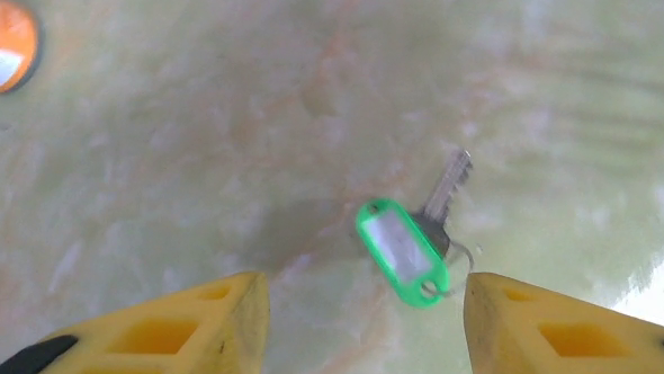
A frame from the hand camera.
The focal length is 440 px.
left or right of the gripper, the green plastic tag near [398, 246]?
right
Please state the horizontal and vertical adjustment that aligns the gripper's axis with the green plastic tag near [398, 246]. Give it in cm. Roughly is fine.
1 to the right, then 6 down
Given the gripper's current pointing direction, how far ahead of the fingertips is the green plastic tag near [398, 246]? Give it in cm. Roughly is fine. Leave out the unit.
7
